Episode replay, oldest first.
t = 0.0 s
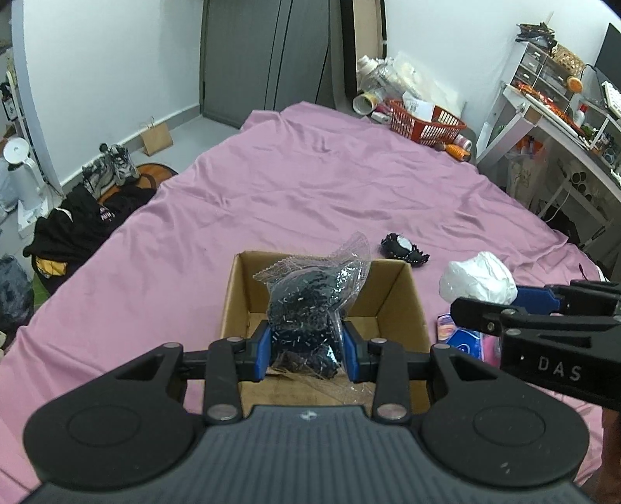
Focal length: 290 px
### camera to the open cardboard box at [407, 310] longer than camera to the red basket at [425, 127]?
no

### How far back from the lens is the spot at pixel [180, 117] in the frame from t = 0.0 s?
132.8 cm

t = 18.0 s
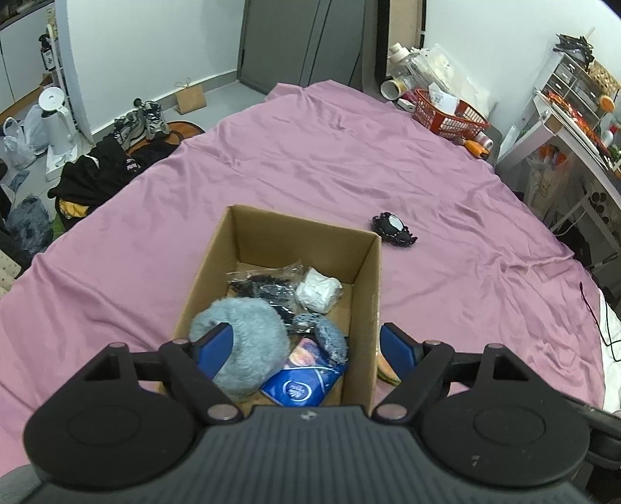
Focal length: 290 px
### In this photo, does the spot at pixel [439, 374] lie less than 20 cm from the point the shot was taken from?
yes

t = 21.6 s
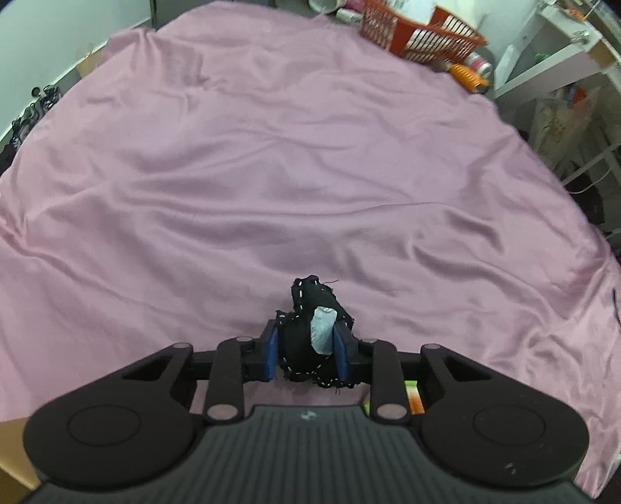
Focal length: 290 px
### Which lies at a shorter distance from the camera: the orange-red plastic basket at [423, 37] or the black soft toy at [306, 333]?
the black soft toy

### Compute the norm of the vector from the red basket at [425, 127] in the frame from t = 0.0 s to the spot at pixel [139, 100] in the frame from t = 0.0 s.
123.4 cm

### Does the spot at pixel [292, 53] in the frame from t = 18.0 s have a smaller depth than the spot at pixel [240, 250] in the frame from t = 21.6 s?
no

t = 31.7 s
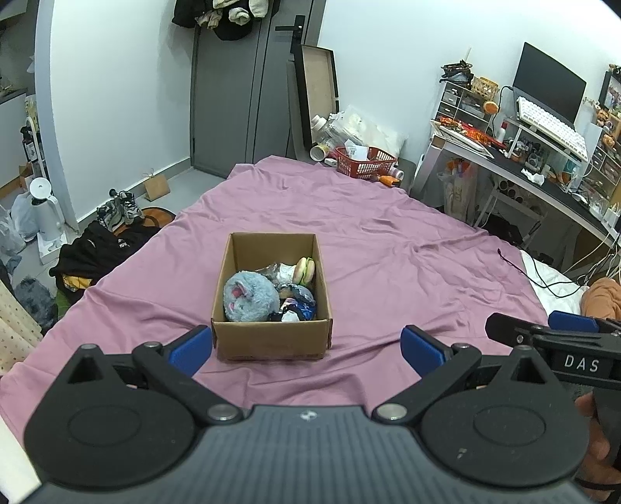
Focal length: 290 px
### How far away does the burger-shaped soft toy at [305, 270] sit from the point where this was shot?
46.4 cm

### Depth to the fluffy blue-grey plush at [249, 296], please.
41.0 cm

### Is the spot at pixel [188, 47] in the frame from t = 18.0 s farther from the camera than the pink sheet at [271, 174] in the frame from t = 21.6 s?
yes

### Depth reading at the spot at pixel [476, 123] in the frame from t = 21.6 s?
27.9 cm

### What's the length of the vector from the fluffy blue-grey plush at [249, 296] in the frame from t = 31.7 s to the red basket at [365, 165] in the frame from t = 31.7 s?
68.5 cm

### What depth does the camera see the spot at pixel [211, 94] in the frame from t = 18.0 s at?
132.9 cm

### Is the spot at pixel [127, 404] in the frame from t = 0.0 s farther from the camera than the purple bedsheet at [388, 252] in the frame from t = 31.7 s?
no

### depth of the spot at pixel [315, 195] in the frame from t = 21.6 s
20.7 cm

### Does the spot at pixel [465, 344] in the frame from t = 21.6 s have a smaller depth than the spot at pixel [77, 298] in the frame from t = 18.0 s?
yes

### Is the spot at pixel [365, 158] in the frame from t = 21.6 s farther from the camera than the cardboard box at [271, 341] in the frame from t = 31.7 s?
no

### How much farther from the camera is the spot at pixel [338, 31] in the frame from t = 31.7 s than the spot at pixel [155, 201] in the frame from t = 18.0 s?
66.6 cm

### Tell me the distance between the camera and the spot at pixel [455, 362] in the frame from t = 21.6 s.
8.3 cm

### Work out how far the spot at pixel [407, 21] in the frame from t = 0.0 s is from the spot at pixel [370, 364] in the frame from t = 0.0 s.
116.0 cm

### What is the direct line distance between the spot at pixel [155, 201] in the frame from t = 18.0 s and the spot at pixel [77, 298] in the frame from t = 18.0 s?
17.0 cm

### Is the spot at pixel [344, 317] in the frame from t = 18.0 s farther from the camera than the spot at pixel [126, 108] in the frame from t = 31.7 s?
no

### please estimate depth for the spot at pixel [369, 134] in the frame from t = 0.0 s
56.7 cm

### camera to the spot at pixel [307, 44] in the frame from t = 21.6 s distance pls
26.5 cm

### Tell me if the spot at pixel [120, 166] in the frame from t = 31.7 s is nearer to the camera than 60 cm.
no

